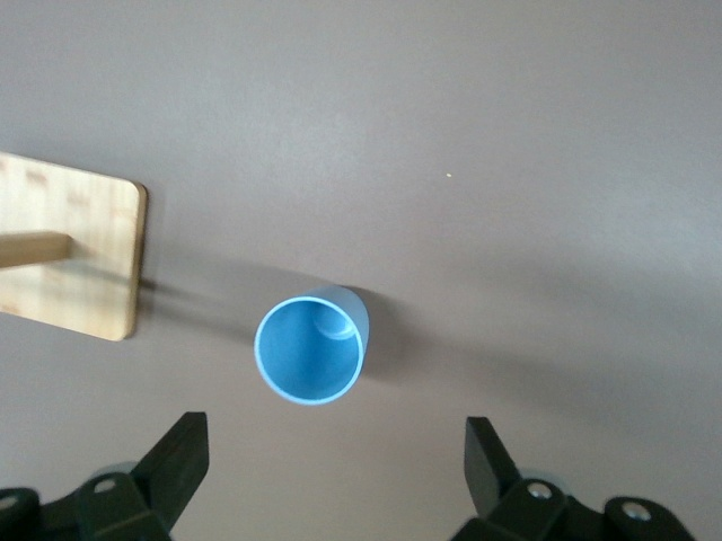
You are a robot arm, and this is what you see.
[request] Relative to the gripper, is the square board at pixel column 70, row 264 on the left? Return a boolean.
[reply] true
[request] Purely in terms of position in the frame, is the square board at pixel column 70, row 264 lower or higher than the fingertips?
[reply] higher
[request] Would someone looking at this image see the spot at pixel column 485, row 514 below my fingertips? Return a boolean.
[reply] true
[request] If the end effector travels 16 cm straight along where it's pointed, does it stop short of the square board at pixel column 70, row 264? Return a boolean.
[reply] true
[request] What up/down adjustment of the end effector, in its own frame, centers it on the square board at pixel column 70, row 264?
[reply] 5.0 cm up
